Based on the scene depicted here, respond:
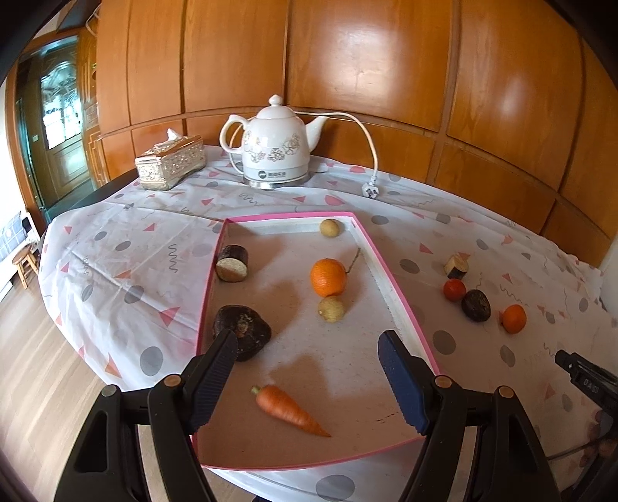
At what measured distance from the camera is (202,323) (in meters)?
0.186

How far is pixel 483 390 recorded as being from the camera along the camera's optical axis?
0.164 metres

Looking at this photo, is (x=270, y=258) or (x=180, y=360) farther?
(x=270, y=258)

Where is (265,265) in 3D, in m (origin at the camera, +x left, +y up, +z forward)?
(0.050, 0.004, 0.281)

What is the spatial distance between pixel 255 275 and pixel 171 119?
739 millimetres

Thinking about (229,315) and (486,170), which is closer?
(229,315)

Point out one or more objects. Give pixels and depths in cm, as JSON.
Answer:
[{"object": "patterned tablecloth", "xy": [126, 266], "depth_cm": 27.0}]

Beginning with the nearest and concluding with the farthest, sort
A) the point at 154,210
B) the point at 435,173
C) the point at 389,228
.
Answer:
the point at 389,228 < the point at 154,210 < the point at 435,173

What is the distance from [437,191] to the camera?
47.2 cm

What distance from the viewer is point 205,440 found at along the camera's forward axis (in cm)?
13.1

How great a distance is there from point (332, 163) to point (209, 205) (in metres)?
0.304

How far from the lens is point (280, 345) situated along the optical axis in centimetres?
20.3

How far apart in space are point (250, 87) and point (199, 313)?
584 millimetres

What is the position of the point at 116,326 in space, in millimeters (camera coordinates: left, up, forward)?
(214, -66, 198)

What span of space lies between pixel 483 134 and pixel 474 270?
0.333m

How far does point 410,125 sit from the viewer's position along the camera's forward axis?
0.426 meters

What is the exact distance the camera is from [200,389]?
6.9cm

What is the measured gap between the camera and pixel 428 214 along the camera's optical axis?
0.394m
